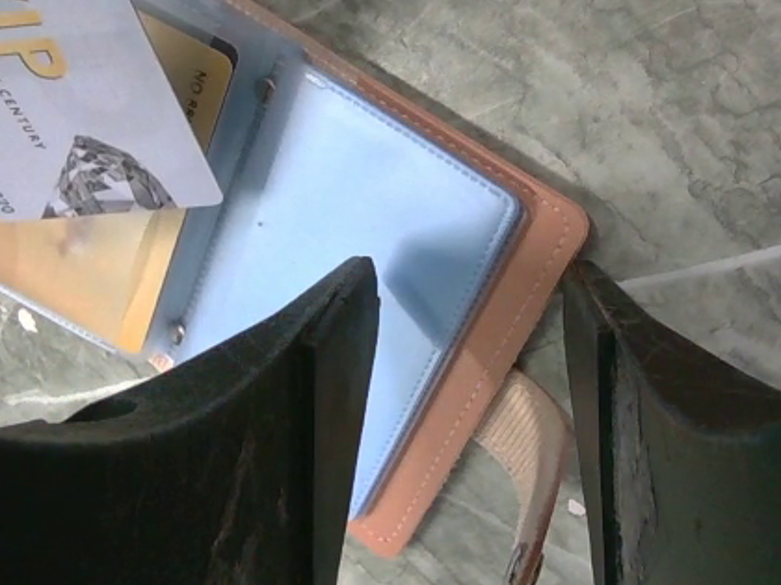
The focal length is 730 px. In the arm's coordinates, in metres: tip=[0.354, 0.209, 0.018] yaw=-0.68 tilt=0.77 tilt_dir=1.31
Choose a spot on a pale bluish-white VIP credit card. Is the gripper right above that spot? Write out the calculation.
Pale bluish-white VIP credit card: pixel (26, 77)
Spot straight below the gripper: (482, 266)
Error right in the image ≈ -0.073 m
Error up in the image ≈ 0.039 m
Image right, in the arm's axes = (cos(yaw), sin(yaw)) = (cos(-0.68), sin(-0.68)) = (0.778, -0.629)
Image up, in the arm's axes = (-sin(yaw), cos(yaw)) = (0.629, 0.778)
Move = error right × image right + error up × image up = -0.073 × (0.778, -0.629) + 0.039 × (0.629, 0.778) = (-0.032, 0.076) m
Target = tip + move = (0.354, 0.209) + (-0.032, 0.076) = (0.322, 0.285) m
Distance to move = √((-0.032)² + 0.076²) = 0.082 m
Lined up (within 0.02 m)? 0.082 ≥ 0.02, so no
